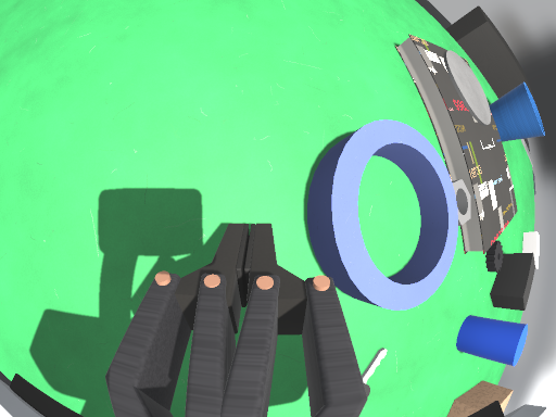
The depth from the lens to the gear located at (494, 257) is 17.0 cm.
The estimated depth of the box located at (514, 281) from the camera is 16.1 cm.
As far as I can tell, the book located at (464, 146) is 14.8 cm from the camera.
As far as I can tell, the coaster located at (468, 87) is 16.7 cm from the camera.
